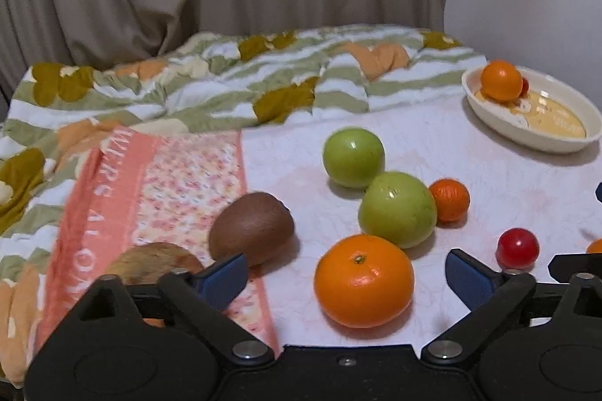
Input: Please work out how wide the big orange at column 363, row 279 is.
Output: 5.8 cm.
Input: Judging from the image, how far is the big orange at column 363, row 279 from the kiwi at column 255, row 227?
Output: 8.3 cm.
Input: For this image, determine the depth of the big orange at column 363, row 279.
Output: 17.4 cm.
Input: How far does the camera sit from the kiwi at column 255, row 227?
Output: 21.2 cm.
